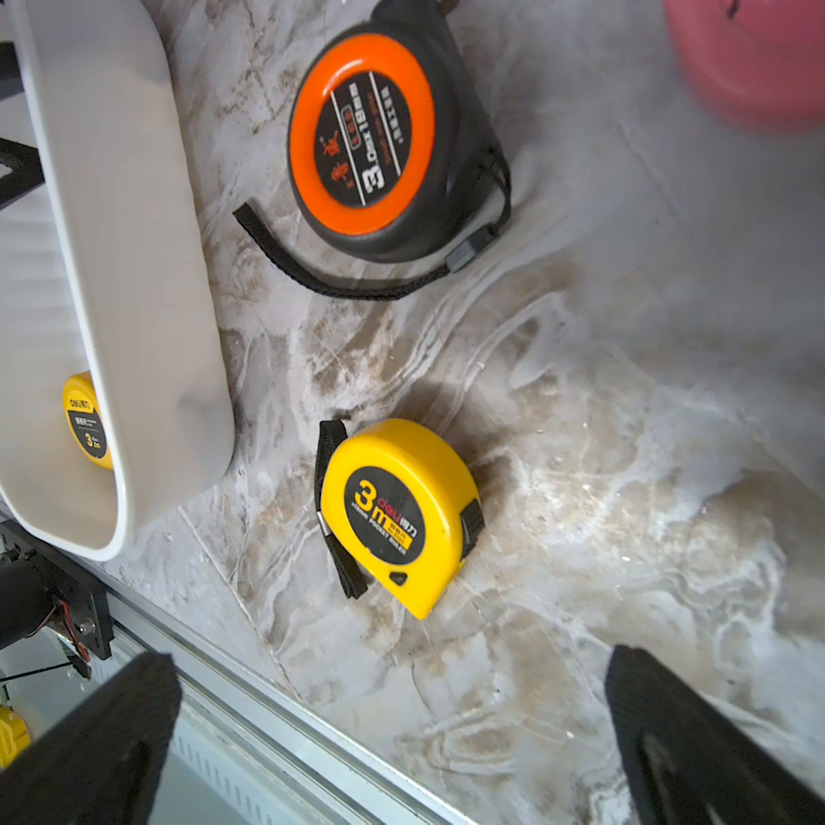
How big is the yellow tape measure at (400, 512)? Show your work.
Real span: about 6.0 cm
Edge pixels: (400, 420), (400, 600)
Apparent span = 600 - 420 = 180 px
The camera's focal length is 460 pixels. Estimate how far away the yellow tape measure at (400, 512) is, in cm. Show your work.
Distance = focal length * real span / apparent span = 460 * 6.0 / 180 = 15.3 cm
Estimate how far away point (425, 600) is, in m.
0.158
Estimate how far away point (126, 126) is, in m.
0.180
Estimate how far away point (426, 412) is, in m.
0.171
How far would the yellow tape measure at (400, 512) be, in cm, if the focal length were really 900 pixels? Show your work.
Distance = focal length * real span / apparent span = 900 * 6.0 / 180 = 30.0 cm
